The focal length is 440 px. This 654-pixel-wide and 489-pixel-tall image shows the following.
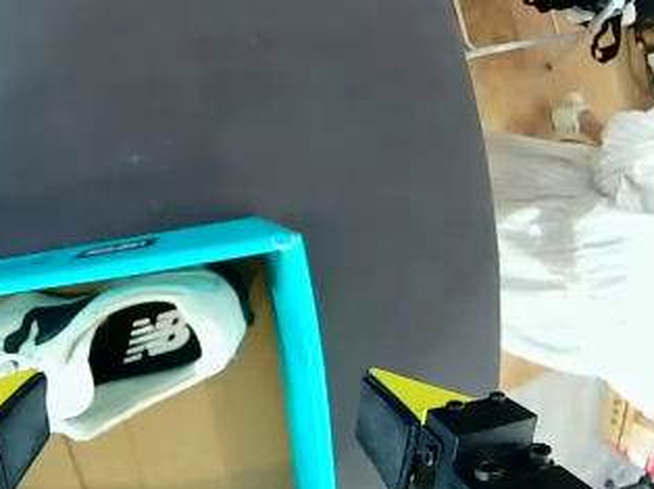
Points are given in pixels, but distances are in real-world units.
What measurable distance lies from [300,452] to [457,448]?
30.0cm

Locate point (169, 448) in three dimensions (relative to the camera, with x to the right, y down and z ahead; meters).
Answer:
(-0.134, 0.193, 0.359)

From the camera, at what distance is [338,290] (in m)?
0.390

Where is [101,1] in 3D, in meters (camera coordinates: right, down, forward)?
(-0.185, -0.214, 0.302)

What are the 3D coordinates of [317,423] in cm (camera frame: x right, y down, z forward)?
(-0.1, 10.6, 24.9)

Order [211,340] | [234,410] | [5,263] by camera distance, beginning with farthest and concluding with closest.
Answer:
[234,410]
[5,263]
[211,340]

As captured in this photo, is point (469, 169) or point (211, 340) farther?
point (469, 169)

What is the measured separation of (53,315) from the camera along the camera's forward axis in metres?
0.264

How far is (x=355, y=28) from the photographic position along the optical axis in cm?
36.9

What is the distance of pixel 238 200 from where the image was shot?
0.357 m

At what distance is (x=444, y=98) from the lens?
1.315 feet

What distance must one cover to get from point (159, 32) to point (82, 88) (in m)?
0.082

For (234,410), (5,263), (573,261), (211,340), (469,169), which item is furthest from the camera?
(573,261)

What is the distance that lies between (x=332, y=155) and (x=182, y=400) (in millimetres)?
251

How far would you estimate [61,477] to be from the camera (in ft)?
1.096

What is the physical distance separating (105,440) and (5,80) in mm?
345

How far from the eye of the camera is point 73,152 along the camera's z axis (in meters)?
0.313

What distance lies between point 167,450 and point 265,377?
0.382 feet

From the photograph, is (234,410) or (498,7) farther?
(498,7)

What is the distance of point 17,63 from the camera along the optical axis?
287 mm

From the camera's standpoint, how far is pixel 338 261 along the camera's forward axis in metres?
0.387

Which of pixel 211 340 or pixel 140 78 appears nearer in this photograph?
pixel 211 340

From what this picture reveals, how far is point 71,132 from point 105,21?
10.3 cm
